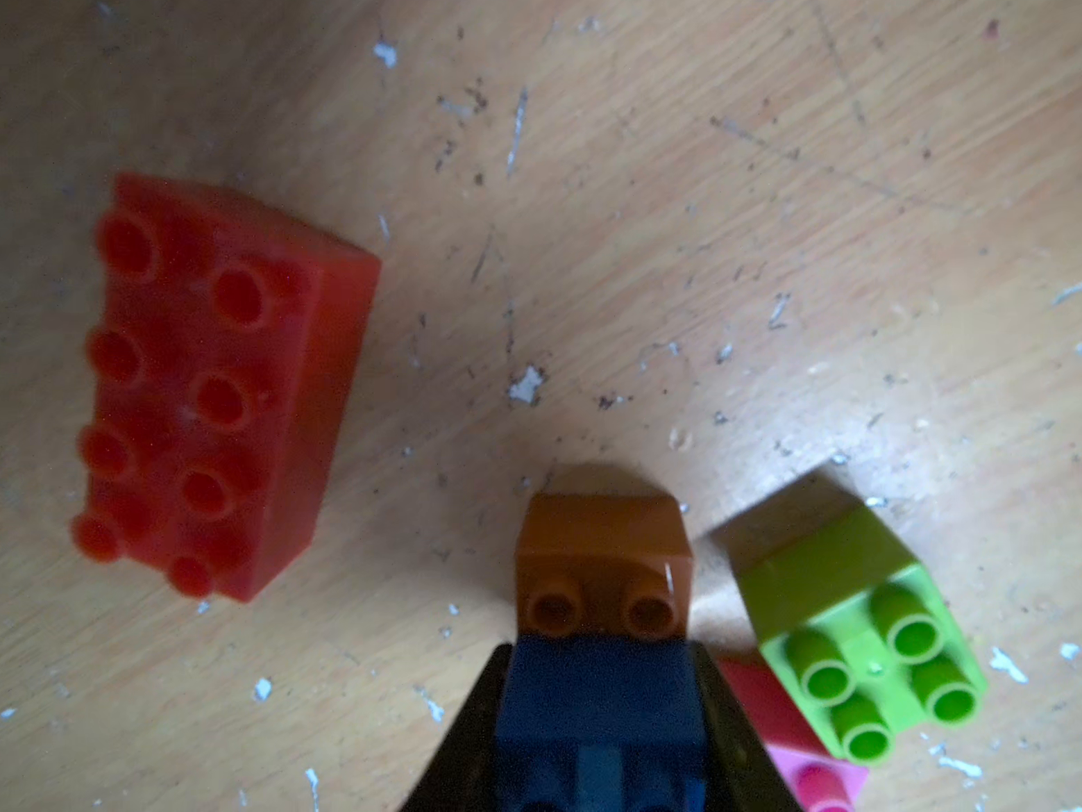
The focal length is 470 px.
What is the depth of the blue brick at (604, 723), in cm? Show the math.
Physical size ≈ 3.1 cm
Edge pixels: (497, 723), (704, 723)
Apparent size = 704 - 497 = 207 px
Distance from the camera = focal length × physical size / apparent size = 470 × 3.1 / 207 = 7.0 cm
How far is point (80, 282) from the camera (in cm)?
8.4
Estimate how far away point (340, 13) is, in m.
0.071
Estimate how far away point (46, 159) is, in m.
0.078
